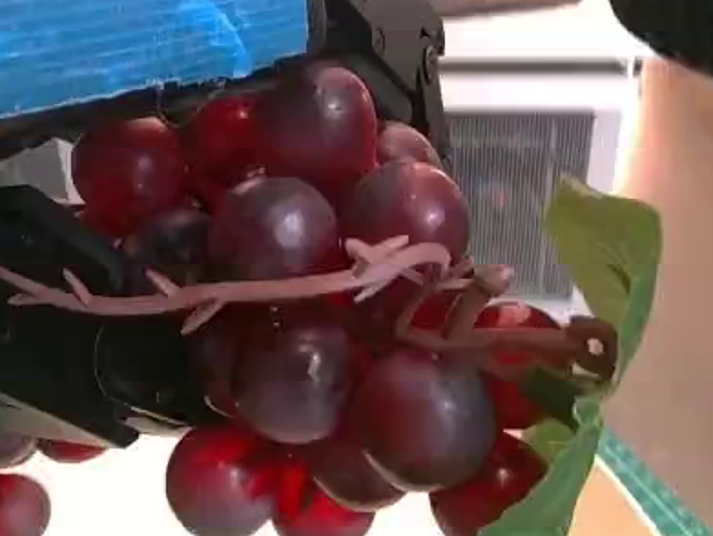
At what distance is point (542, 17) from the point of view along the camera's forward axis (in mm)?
1188

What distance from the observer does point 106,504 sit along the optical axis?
285 millimetres

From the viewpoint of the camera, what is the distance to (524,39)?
1.156 meters

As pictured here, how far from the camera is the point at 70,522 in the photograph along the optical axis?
0.273 metres

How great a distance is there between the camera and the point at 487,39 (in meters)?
1.165

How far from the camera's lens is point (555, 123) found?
1.333m

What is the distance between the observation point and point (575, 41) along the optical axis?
1.148 m

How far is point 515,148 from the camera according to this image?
136.9 centimetres
